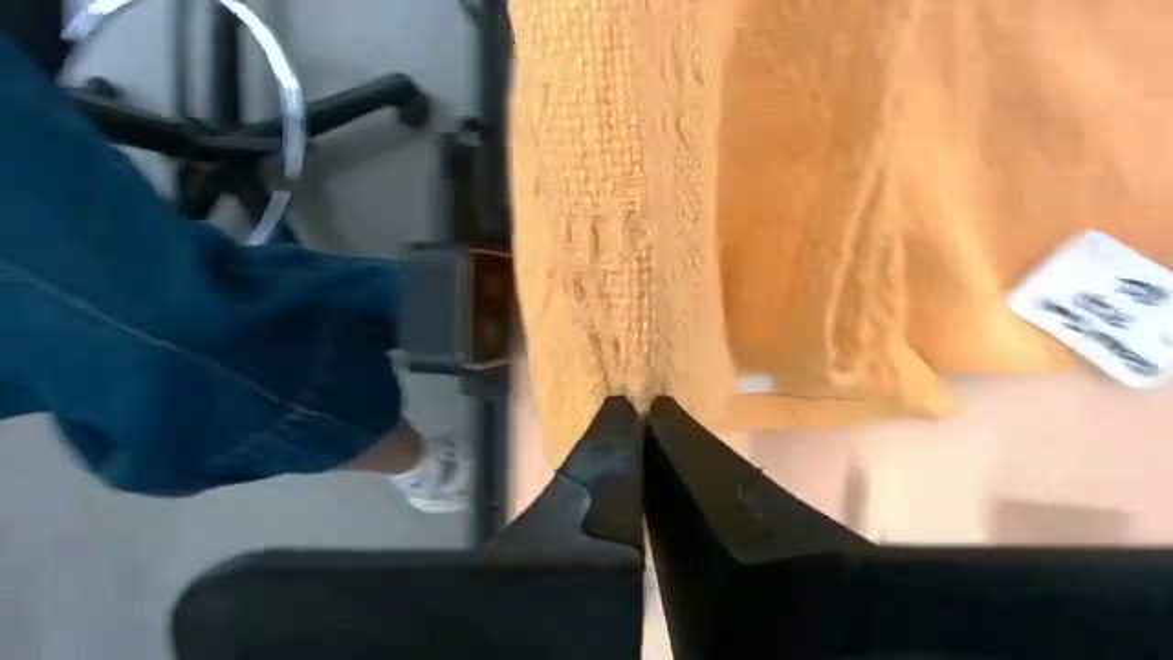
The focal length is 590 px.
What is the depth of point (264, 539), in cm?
107.7
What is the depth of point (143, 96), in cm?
102.1
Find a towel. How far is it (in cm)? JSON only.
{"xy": [809, 165], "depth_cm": 20.9}
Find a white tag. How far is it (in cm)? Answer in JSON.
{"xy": [1093, 296], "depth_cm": 20.2}
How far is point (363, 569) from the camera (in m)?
0.034
